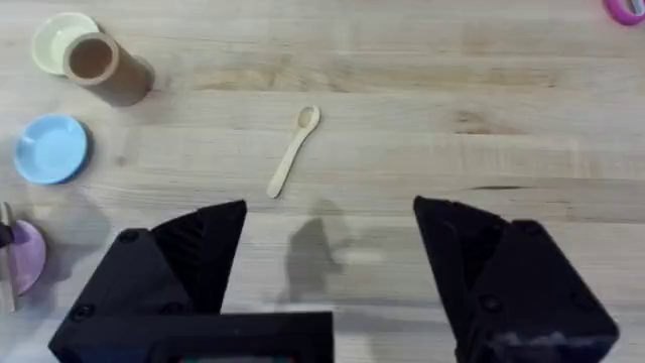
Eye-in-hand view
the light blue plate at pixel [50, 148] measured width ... 84 millimetres
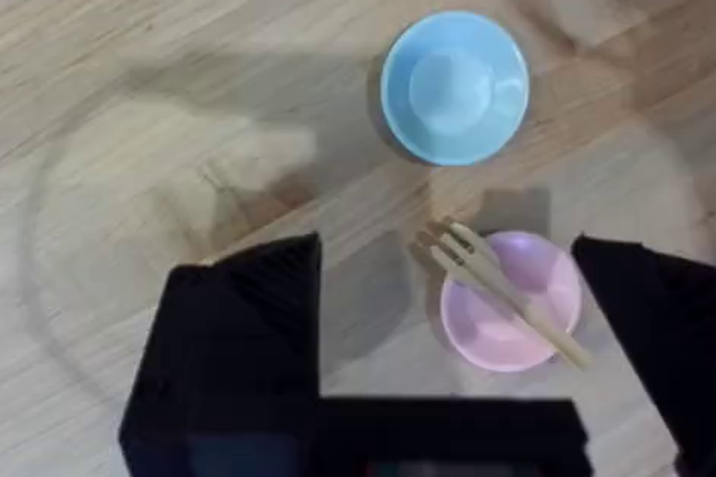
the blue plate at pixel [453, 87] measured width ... 80 millimetres
